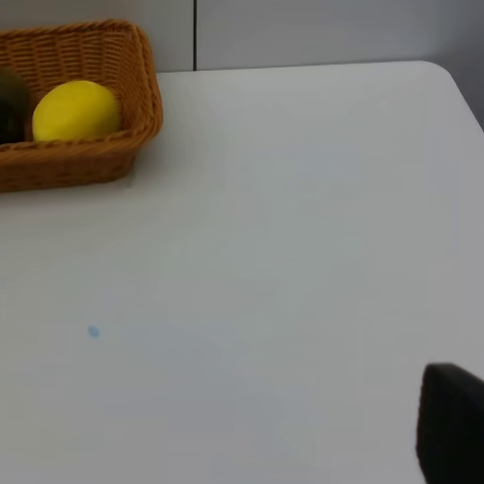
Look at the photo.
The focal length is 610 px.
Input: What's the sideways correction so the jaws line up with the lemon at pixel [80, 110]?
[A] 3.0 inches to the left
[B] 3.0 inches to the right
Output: [A] 3.0 inches to the left
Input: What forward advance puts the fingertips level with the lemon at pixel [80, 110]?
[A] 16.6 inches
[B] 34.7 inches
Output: [A] 16.6 inches
